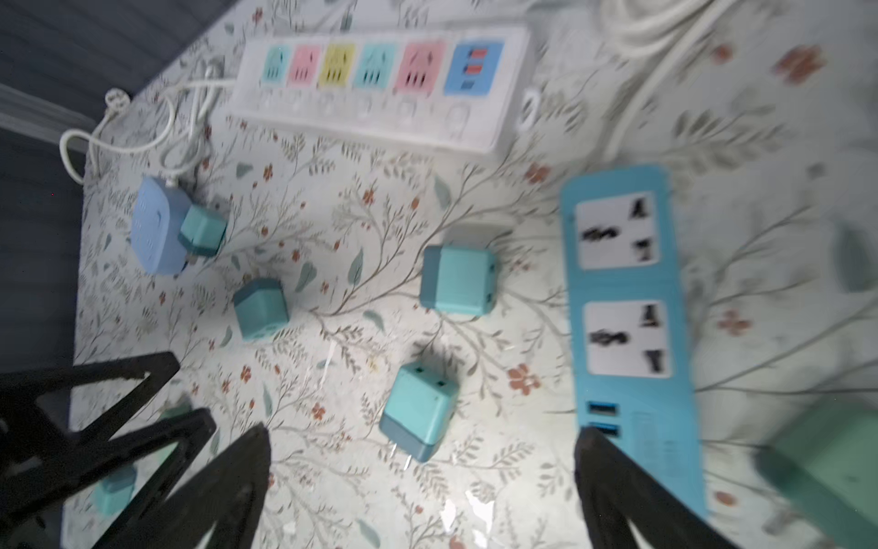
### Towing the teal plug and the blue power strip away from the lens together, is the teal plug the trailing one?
No.

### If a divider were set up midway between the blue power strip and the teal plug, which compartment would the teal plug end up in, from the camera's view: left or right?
Left.

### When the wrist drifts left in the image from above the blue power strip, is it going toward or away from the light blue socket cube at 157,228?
Toward.

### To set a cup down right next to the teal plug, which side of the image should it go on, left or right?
Left.

